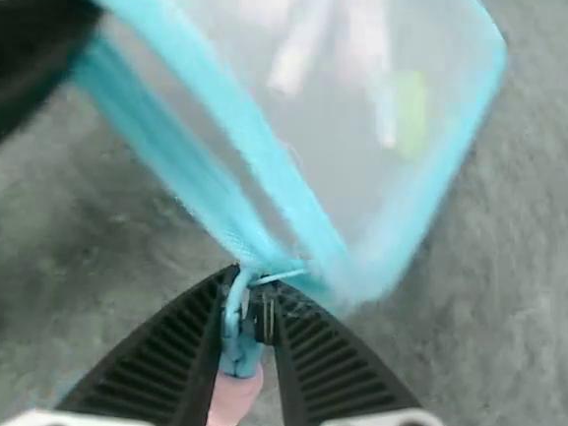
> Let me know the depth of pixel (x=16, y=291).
Approximately 207 mm.
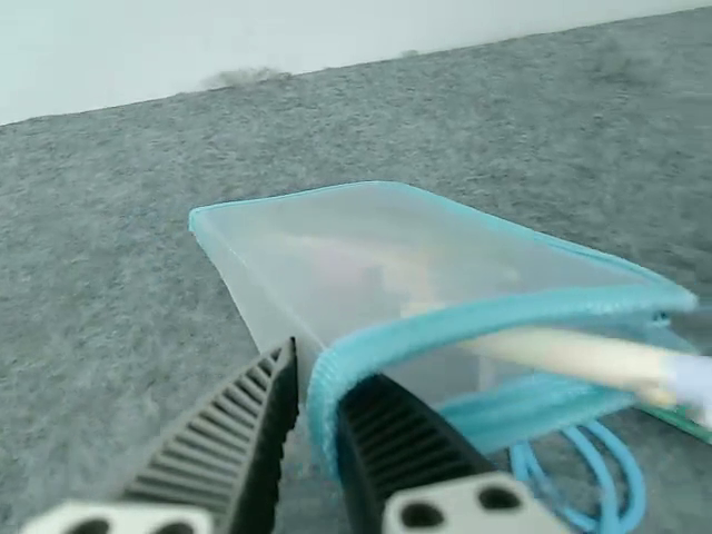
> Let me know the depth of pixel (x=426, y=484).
Approximately 81 mm.
